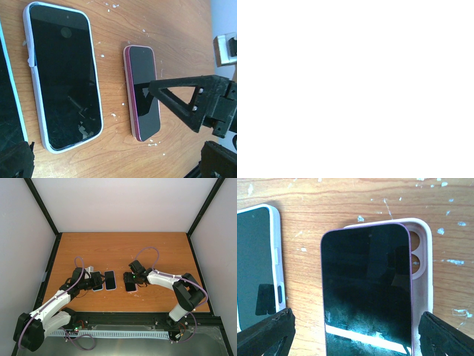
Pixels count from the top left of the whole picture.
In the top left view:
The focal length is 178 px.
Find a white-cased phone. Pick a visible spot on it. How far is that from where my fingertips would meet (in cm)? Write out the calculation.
Where the fingertips would meet: at (116, 152), depth ≈ 9.5 cm
White-cased phone: at (63, 77), depth ≈ 18.6 cm
Ahead = object depth - fingertip depth = 18.6 - 9.5 = 9.1 cm
Right of the fingertips ≈ -5.4 cm
Down from the fingertips ≈ -4.5 cm
Straight-line distance = √(ahead² + right² + down²) = √(9.1² + (-5.4)² + (-4.5)²) = 11.5 cm
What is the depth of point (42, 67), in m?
0.17
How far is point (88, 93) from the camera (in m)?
0.21
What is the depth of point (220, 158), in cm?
7.5
